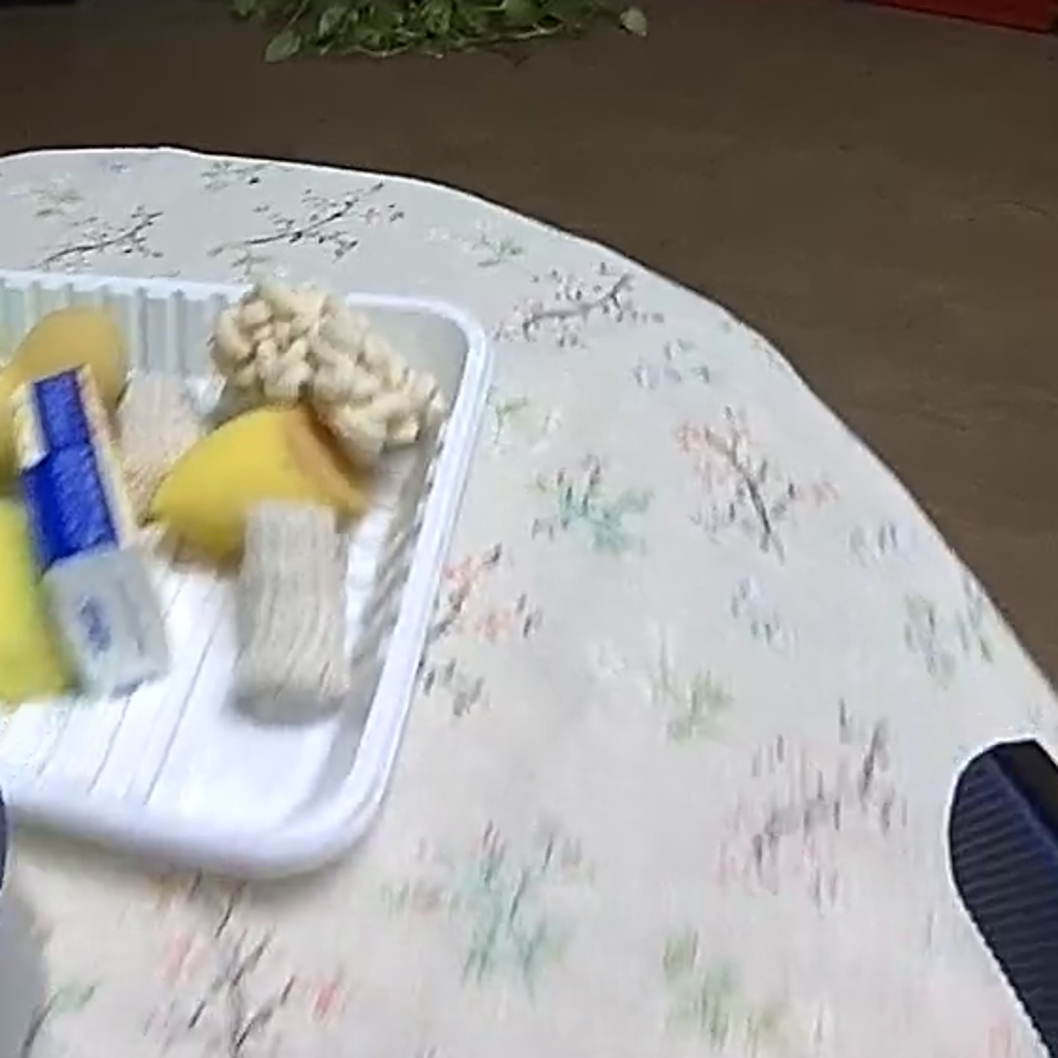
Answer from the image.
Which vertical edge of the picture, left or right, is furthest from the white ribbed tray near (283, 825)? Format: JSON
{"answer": "right"}
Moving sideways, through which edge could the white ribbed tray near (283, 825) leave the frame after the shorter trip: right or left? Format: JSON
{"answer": "left"}
